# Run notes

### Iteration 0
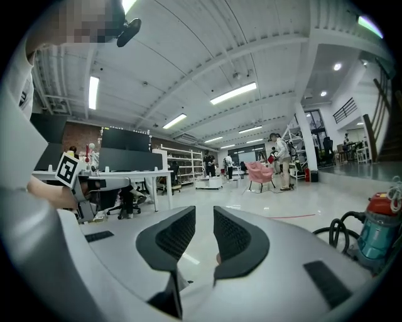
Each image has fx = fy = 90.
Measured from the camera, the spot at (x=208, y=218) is 4.3ft away.
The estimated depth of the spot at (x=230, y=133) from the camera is 16.9ft.
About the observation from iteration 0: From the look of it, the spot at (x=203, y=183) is 11.9ft from the camera.

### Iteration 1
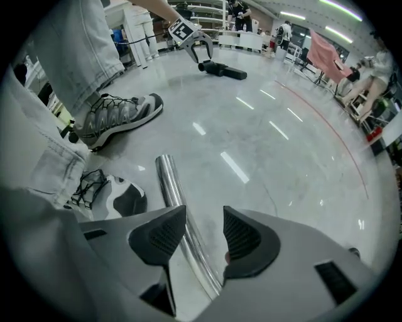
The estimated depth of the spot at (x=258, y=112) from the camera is 0.8ft.
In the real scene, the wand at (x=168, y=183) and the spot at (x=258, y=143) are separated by 0.7ft, point to point.
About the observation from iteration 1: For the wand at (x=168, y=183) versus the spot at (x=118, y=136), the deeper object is the spot at (x=118, y=136).
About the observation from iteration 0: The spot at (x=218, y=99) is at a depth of 7.1ft.
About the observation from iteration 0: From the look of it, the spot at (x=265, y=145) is 16.8ft from the camera.
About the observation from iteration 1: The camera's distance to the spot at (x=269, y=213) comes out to 0.4ft.
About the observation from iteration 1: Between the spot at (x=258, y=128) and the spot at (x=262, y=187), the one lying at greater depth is the spot at (x=258, y=128).
